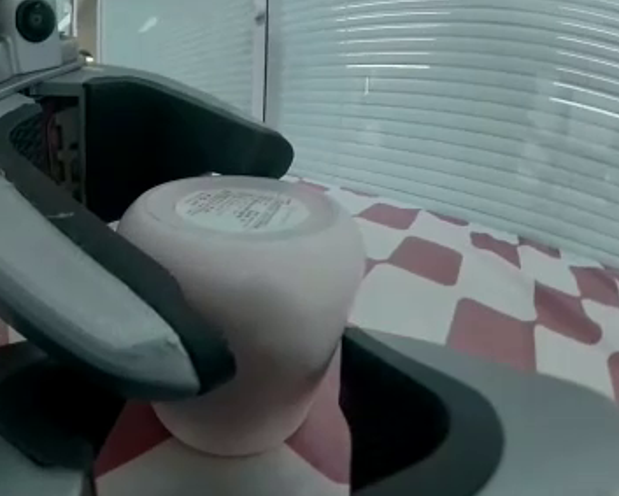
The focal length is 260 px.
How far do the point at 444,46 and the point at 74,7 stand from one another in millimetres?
2554

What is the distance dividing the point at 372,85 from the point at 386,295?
1.158 feet

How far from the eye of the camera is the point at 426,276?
0.226 m

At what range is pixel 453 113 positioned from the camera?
0.349 m

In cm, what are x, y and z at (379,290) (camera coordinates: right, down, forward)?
(5.2, 3.1, 20.2)

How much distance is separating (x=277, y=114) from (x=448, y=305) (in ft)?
1.505

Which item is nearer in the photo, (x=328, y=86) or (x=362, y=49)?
(x=362, y=49)

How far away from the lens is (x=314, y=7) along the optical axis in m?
0.371

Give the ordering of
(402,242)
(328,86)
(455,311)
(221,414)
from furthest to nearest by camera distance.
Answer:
(328,86) > (402,242) > (455,311) > (221,414)

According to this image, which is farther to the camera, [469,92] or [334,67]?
[334,67]

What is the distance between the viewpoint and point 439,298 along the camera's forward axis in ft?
0.656

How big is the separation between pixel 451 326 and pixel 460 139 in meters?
0.302

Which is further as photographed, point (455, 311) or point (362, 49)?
point (362, 49)

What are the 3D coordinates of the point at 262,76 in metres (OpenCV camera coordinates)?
(-0.081, -0.341, 0.455)

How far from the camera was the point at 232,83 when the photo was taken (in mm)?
514

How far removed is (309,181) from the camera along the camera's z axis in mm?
458

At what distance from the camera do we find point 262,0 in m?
0.389

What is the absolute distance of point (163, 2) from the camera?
0.518 metres

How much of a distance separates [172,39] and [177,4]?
0.351 ft

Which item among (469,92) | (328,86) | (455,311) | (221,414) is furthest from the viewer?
(328,86)

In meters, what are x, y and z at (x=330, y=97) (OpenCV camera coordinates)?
(0.047, -0.262, 0.431)

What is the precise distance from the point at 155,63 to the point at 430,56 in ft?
2.662

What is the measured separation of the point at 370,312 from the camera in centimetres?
17.8
